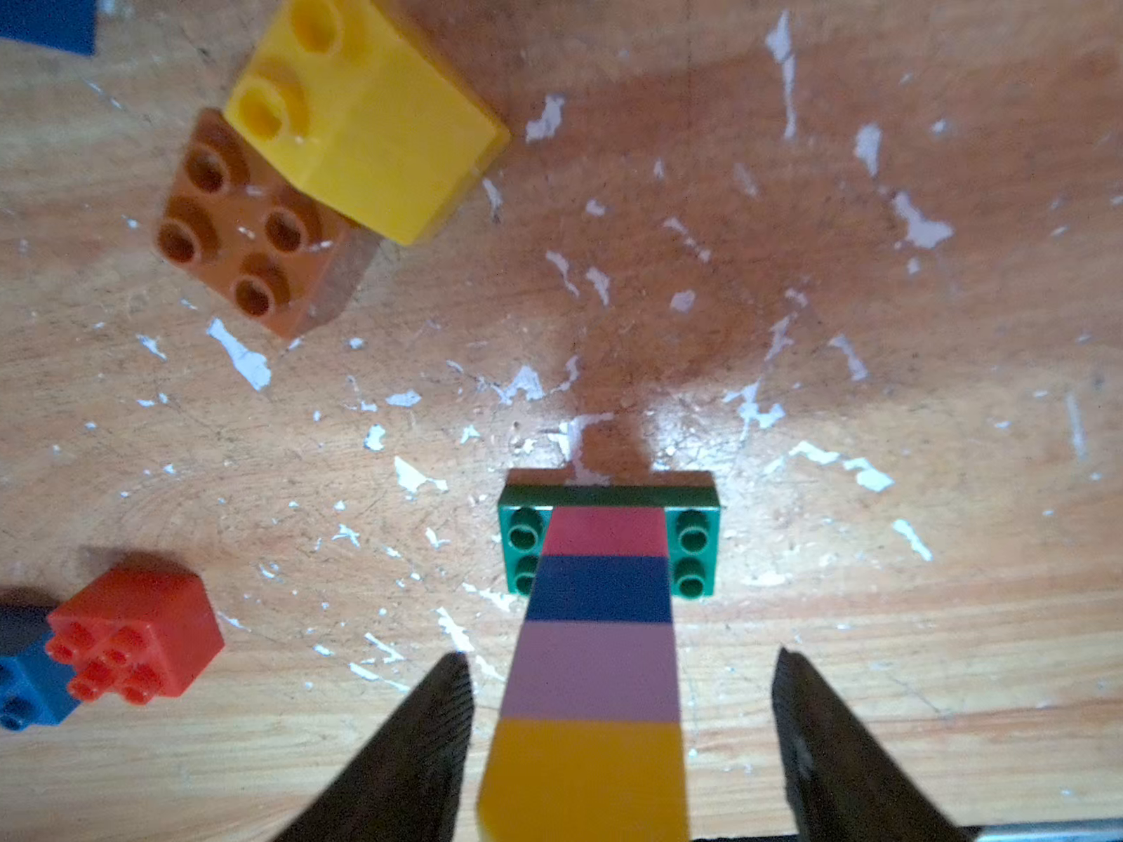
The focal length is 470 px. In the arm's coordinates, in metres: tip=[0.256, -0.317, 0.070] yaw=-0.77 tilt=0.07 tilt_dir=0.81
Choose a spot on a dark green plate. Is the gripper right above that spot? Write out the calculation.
Dark green plate: at (693, 553)
Spot straight below the gripper: (616, 674)
Offset right in the image ≈ 0.023 m
Offset up in the image ≈ -0.006 m (measured parallel to the ground, though from here the point appears above the landing spot)
Image right, in the arm's axes = (cos(yaw), sin(yaw)) = (cos(-0.77), sin(-0.77)) = (0.718, -0.696)
Image up, in the arm's axes = (-sin(yaw), cos(yaw)) = (0.696, 0.718)
Move = offset right · image right + offset up · image up = 0.023 · (0.718, -0.696) + (-0.006) · (0.696, 0.718) = (0.012, -0.020) m
New position = tip + move = (0.256, -0.317) + (0.012, -0.020) = (0.268, -0.337) m
Distance to move = √(0.012² + (-0.020)²) = 0.023 m
Lined up (within 0.02 m)? 0.023 ≥ 0.02, so no
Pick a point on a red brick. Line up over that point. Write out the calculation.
Red brick: at (133, 634)
Spot straight below the gripper: (616, 674)
Offset right in the image ≈ -0.148 m
Offset up in the image ≈ -0.032 m (measured parallel to the ground, though from here the point appears above the landing spot)
Image right, in the arm's axes = (cos(yaw), sin(yaw)) = (cos(-0.77), sin(-0.77)) = (0.718, -0.696)
Image up, in the arm's axes = (-sin(yaw), cos(yaw)) = (0.696, 0.718)
Move = offset right · image right + offset up · image up = -0.148 · (0.718, -0.696) + (-0.032) · (0.696, 0.718) = (-0.129, 0.080) m
New position = tip + move = (0.256, -0.317) + (-0.129, 0.080) = (0.127, -0.237) m
Distance to move = √((-0.129)² + 0.080²) = 0.152 m
Lined up before the move (within 0.02 m)? 0.152 ≥ 0.02, so no
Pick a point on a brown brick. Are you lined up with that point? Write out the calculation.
Brown brick: at (249, 226)
Spot straight below the gripper: (616, 674)
Offset right in the image ≈ -0.074 m
Offset up in the image ≈ 0.078 m
Image right, in the arm's axes = (cos(yaw), sin(yaw)) = (cos(-0.77), sin(-0.77)) = (0.718, -0.696)
Image up, in the arm's axes = (-sin(yaw), cos(yaw)) = (0.696, 0.718)
Move = offset right · image right + offset up · image up = -0.074 · (0.718, -0.696) + 0.078 · (0.696, 0.718) = (0.001, 0.108) m
New position = tip + move = (0.256, -0.317) + (0.001, 0.108) = (0.257, -0.209) m
Distance to move = √(0.001² + 0.108²) = 0.108 m
Lined up (within 0.02 m)? 0.108 ≥ 0.02, so no
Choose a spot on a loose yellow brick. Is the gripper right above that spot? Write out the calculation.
Loose yellow brick: at (365, 116)
Spot straight below the gripper: (616, 674)
Offset right in the image ≈ -0.044 m
Offset up in the image ≈ 0.095 m
Image right, in the arm's axes = (cos(yaw), sin(yaw)) = (cos(-0.77), sin(-0.77)) = (0.718, -0.696)
Image up, in the arm's axes = (-sin(yaw), cos(yaw)) = (0.696, 0.718)
Move = offset right · image right + offset up · image up = -0.044 · (0.718, -0.696) + 0.095 · (0.696, 0.718) = (0.035, 0.099) m
New position = tip + move = (0.256, -0.317) + (0.035, 0.099) = (0.291, -0.218) m
Distance to move = √(0.035² + 0.099²) = 0.105 m
Lined up (within 0.02 m)? 0.105 ≥ 0.02, so no
